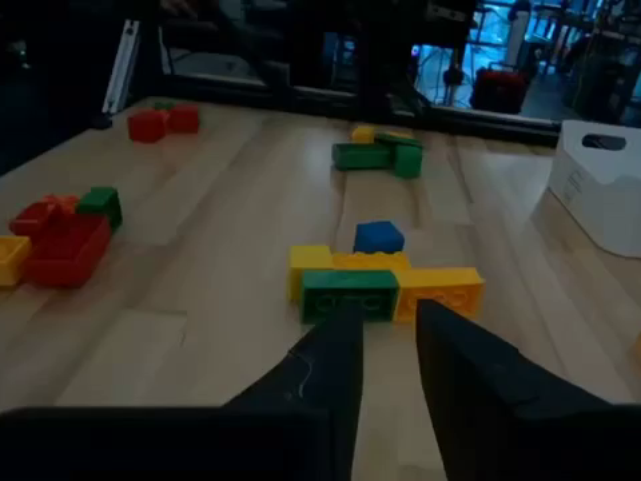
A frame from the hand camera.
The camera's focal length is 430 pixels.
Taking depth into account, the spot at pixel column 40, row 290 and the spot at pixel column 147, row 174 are 19.6 cm apart.
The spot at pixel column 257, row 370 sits 26.0 cm from the camera.
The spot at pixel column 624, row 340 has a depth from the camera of 30.3 cm.
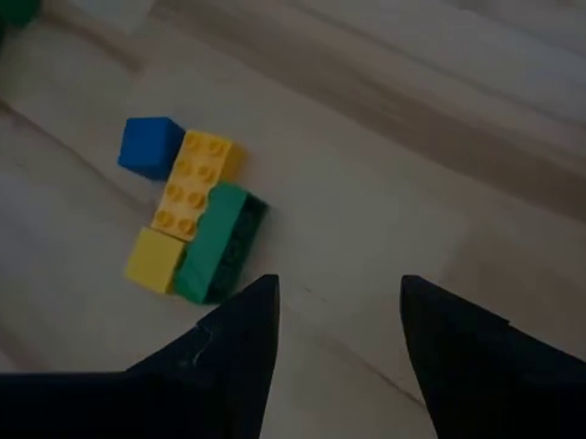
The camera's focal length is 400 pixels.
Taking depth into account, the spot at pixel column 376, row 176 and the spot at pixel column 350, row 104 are 4.8 cm apart.
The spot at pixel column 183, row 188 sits 23.2 cm from the camera.
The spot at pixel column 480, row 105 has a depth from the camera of 21.3 cm.
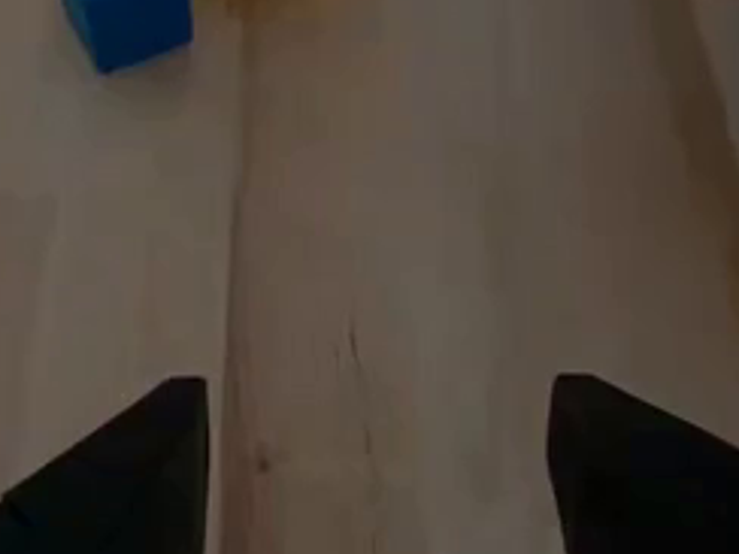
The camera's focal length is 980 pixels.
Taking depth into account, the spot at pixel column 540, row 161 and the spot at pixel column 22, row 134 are 14.4 cm apart.
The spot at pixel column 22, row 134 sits 26.6 cm from the camera.
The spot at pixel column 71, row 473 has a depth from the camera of 7.9 cm.
